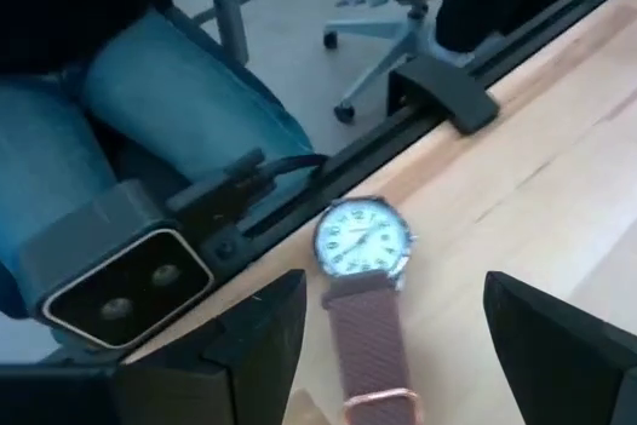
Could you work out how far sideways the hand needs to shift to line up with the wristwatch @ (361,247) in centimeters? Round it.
1 centimeter left

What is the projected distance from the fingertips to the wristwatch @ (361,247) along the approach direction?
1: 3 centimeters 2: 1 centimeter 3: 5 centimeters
3

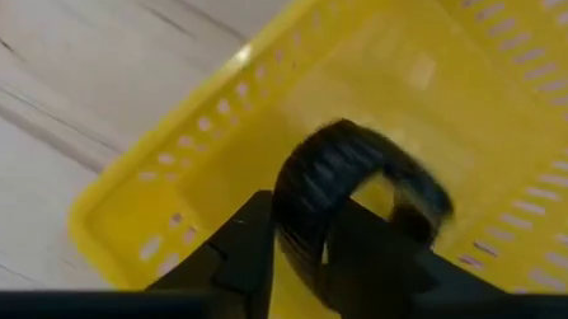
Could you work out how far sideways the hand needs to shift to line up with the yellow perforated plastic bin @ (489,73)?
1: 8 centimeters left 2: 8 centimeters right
2

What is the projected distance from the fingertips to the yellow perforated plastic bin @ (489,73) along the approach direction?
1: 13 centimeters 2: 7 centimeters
2

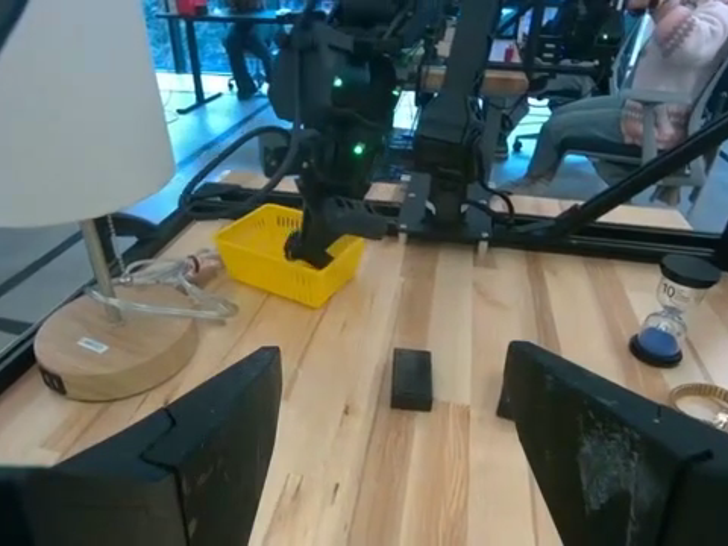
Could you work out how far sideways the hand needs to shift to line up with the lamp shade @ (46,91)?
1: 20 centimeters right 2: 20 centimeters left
2

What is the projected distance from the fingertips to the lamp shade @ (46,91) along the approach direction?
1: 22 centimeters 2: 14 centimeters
1

